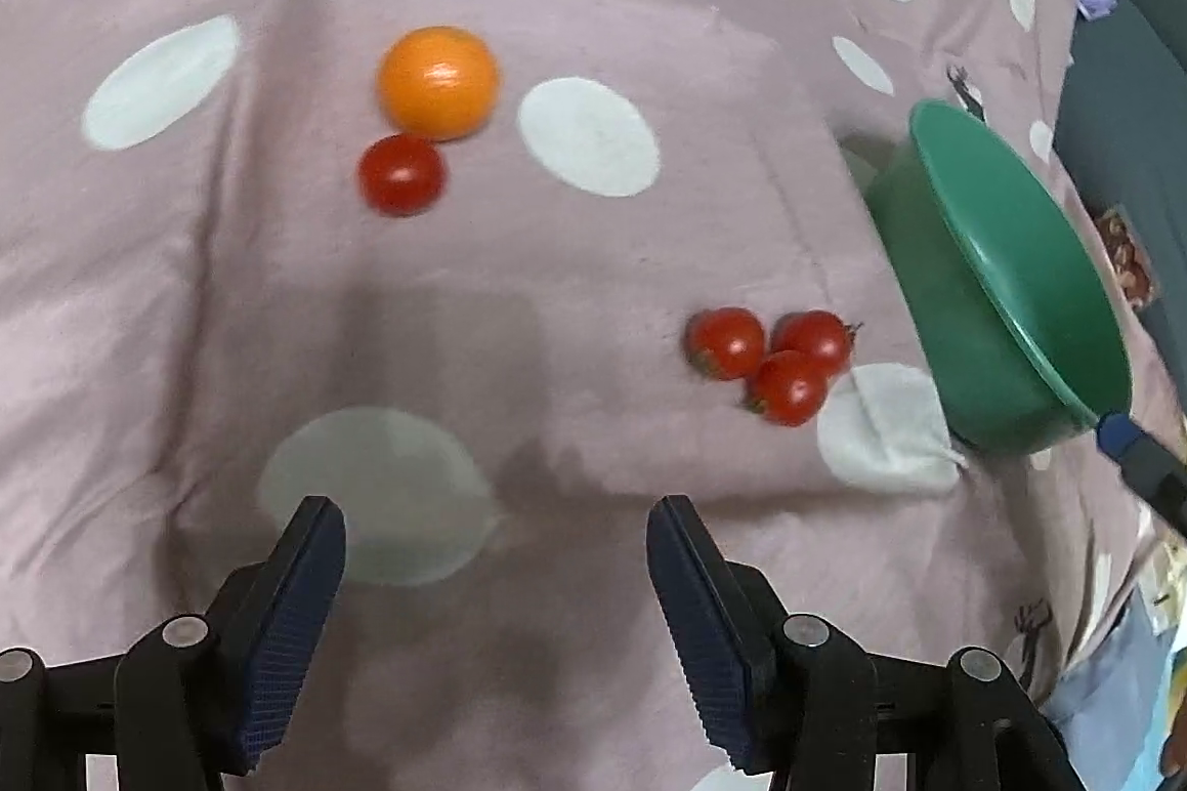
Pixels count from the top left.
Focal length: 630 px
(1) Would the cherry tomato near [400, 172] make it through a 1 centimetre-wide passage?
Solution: no
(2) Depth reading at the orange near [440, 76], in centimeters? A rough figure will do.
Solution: 22
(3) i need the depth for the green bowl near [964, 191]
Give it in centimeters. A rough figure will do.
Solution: 32
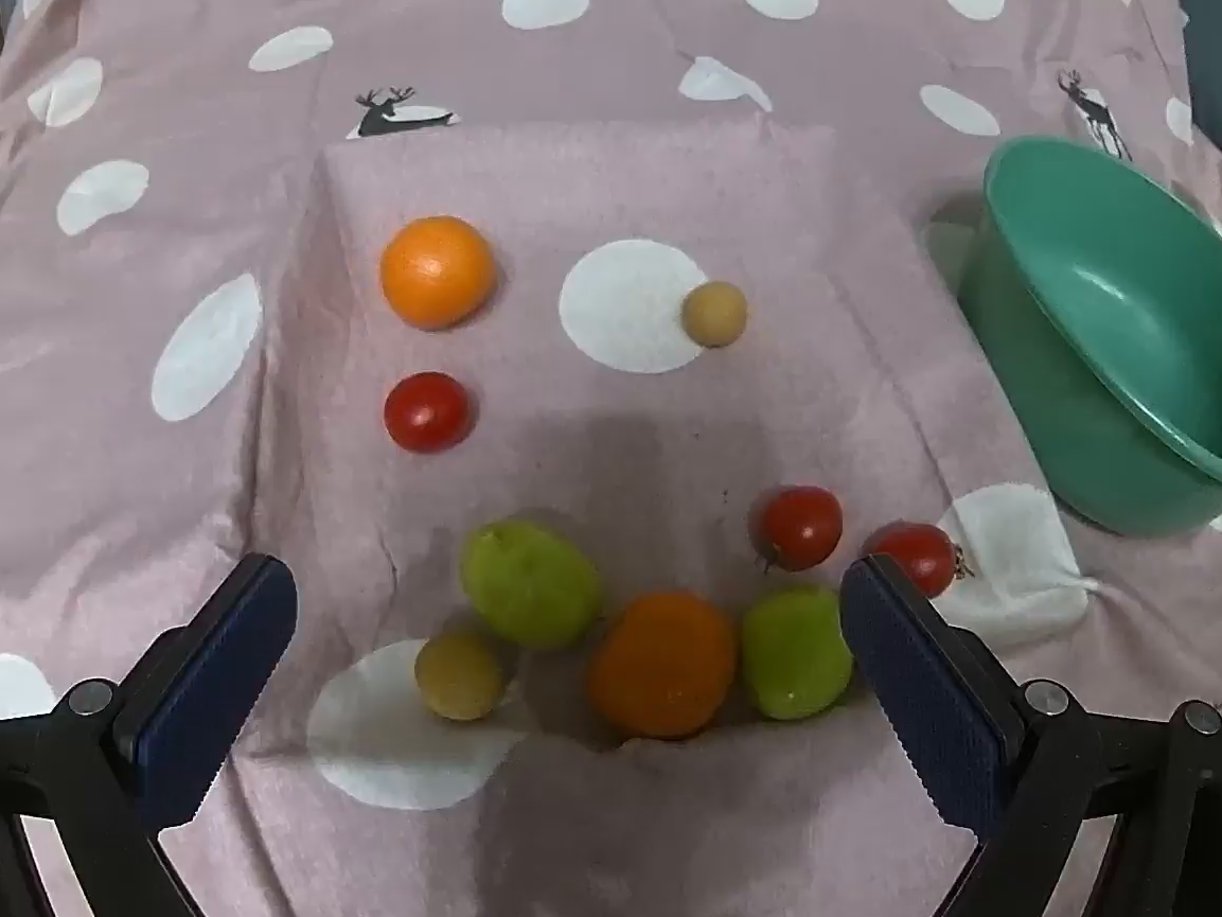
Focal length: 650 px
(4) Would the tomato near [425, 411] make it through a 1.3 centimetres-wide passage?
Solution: no
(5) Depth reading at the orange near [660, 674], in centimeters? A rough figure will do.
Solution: 16
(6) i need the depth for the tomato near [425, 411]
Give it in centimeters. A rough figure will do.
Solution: 22
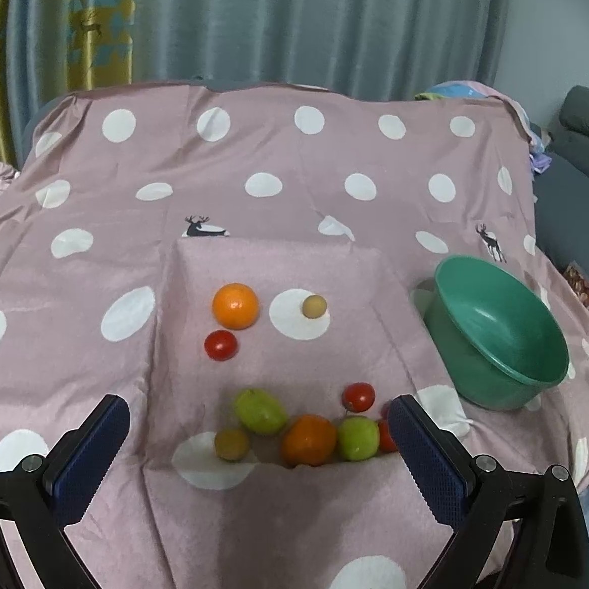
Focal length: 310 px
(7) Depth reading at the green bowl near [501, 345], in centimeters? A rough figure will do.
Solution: 33
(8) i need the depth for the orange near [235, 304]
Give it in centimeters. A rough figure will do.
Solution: 30
